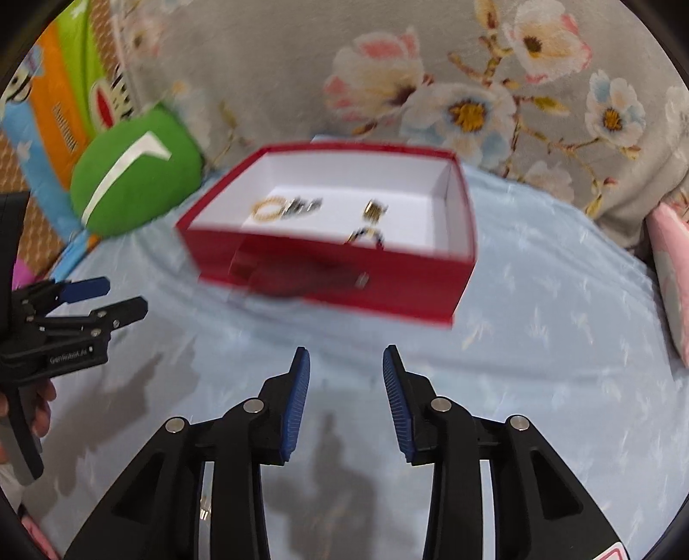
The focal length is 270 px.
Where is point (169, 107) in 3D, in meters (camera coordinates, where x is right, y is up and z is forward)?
(-0.424, 0.438, 0.420)

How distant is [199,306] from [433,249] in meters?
0.301

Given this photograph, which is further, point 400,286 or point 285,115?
point 285,115

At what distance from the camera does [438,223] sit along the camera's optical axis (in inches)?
14.50

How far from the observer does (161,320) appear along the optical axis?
0.901 feet

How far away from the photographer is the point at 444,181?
0.382 meters

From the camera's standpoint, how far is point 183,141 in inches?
18.35

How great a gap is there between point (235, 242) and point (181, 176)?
407 millimetres

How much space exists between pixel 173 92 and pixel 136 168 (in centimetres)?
19.0

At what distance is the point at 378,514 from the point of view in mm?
143

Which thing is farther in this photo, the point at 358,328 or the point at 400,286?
the point at 358,328

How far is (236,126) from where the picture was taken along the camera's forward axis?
0.461 metres

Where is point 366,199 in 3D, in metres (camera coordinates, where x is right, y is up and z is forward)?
(0.033, 0.146, 0.417)

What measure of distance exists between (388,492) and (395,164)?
0.419 metres

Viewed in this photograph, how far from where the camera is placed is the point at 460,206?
0.287 meters

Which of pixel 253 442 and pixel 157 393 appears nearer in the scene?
pixel 253 442

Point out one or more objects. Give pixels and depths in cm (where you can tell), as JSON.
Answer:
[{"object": "dark ring", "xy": [366, 234]}, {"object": "grey floral pillow", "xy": [430, 73], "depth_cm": 31.2}, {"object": "red open box", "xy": [327, 280], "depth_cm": 24.7}, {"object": "gold beaded ring", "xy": [269, 209]}, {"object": "green round cushion", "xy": [133, 172], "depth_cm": 40.2}]

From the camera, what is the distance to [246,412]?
7.2 cm
